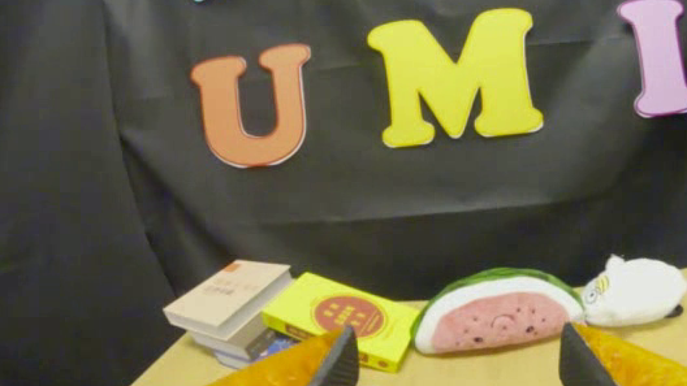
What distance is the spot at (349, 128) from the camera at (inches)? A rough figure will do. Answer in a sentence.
The spot at (349, 128) sits about 37 in away.
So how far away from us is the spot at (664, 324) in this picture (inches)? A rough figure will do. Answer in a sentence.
Its depth is about 21 in.
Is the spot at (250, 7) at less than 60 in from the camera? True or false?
True.
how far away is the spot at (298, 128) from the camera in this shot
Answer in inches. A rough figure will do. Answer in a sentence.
It's 39 in away.
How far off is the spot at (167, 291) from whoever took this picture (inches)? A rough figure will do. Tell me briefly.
About 46 in from the camera.
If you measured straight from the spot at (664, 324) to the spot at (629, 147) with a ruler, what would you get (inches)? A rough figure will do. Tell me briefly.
18 in or so.
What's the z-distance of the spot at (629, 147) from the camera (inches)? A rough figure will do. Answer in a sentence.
It's about 29 in away.
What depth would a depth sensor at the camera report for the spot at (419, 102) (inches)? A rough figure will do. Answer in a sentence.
It's about 35 in away.
